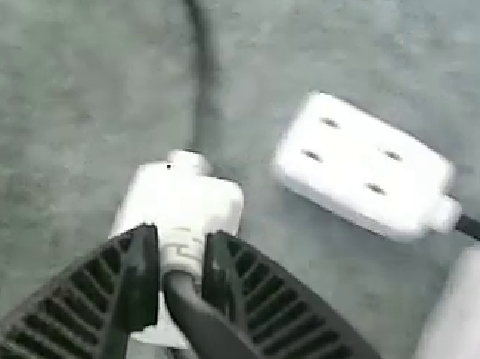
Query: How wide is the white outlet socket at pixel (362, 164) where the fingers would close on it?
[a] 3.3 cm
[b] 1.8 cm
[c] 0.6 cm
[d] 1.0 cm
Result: [a]
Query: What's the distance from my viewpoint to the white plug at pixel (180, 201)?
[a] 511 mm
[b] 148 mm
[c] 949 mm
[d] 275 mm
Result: [b]
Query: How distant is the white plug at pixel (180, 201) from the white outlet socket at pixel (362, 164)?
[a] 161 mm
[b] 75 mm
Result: [b]
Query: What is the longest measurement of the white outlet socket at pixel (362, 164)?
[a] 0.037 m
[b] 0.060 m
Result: [b]
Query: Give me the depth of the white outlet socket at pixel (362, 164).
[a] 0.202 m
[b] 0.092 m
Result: [a]
